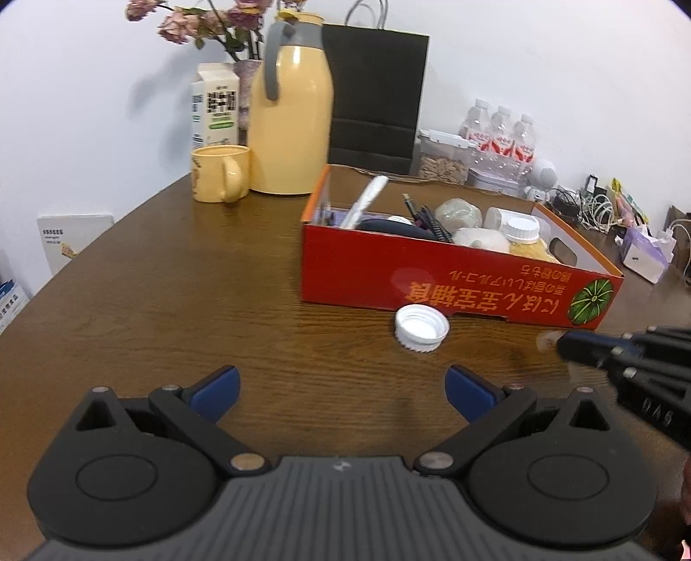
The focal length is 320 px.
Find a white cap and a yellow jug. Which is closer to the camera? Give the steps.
White cap: at (421, 327), depth ≈ 23.2 cm
Yellow jug: at (291, 117), depth ≈ 43.4 cm
Depths: 23.2 < 43.4
Closer to the camera: white cap
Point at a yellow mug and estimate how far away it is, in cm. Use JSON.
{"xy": [220, 178], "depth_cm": 42.7}
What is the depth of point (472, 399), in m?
0.11
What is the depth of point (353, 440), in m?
0.17
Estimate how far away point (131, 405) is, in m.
0.08
